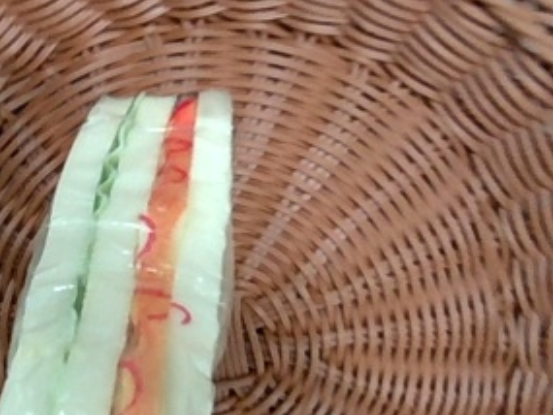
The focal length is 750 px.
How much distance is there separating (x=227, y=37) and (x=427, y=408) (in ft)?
0.48

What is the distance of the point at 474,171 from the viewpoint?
0.27 metres

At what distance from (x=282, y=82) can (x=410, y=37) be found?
4.3 centimetres

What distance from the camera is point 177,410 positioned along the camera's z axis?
0.554 ft

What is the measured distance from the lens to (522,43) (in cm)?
22.8

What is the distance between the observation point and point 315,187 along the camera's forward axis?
264 mm

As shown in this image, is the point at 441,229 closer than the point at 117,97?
No

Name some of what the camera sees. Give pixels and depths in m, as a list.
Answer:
- sandwich (113, 365): 0.170 m

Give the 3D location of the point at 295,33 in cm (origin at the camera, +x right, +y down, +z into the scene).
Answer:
(0.6, -5.8, 25.7)

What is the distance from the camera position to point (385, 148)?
0.27 meters

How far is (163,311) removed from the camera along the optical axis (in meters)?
0.18

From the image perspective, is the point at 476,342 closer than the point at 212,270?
No

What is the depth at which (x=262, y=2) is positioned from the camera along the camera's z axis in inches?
9.64

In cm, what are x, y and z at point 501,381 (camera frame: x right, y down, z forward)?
(7.8, 6.2, 28.1)

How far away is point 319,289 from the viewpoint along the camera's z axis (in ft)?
0.88

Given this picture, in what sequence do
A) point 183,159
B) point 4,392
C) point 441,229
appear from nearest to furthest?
point 4,392 → point 183,159 → point 441,229

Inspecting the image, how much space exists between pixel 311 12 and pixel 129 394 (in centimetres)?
14.1

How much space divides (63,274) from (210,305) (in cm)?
3.8
